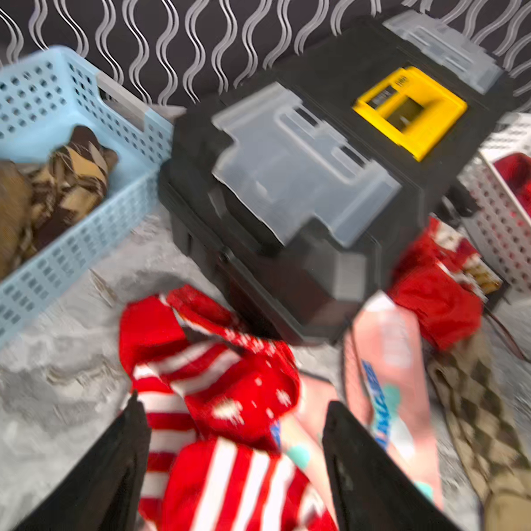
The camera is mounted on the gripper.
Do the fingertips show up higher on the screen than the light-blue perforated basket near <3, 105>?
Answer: Nope.
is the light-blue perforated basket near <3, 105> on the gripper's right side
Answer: Nope.
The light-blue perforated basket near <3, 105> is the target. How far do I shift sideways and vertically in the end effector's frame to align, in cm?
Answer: You'd move 28 cm to the left and 7 cm up.
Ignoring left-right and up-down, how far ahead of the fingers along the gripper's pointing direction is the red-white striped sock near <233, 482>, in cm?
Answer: 6 cm more.
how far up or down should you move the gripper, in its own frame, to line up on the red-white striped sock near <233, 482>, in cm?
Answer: The gripper's vertical error to the red-white striped sock near <233, 482>, expressed in its own frame, is 15 cm down.
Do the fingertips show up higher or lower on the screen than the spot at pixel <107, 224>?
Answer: In the image, the fingertips appear lower than the spot at pixel <107, 224>.
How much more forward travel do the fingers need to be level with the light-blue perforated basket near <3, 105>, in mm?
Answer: 323 mm from the fingertips.
